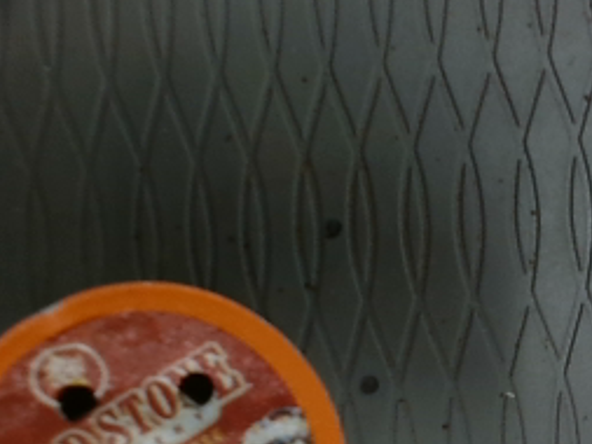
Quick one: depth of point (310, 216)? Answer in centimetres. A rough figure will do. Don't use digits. thirteen centimetres
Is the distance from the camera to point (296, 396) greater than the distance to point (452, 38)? no
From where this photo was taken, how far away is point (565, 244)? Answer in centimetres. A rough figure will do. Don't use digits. thirteen centimetres
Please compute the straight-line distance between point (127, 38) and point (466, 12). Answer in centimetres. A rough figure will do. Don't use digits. six centimetres
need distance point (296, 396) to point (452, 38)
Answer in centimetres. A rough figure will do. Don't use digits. seven centimetres
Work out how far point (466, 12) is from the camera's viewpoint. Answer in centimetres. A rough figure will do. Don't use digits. thirteen centimetres
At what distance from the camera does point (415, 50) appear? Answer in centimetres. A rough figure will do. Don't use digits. thirteen centimetres
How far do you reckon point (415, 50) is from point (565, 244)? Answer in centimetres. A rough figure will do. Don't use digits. five centimetres
